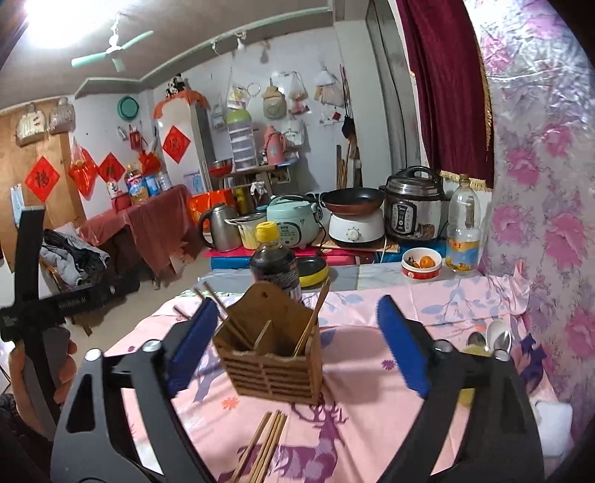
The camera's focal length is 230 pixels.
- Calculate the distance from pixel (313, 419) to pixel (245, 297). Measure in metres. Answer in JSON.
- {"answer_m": 0.2}
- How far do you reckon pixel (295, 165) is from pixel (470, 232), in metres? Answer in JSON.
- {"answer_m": 2.0}
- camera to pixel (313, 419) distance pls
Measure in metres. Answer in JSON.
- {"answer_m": 0.3}
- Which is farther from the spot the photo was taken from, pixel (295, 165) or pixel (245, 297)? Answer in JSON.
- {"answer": "pixel (295, 165)"}
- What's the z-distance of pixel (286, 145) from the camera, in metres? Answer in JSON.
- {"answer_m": 2.1}
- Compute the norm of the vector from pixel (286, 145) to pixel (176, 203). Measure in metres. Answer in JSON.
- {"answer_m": 1.2}
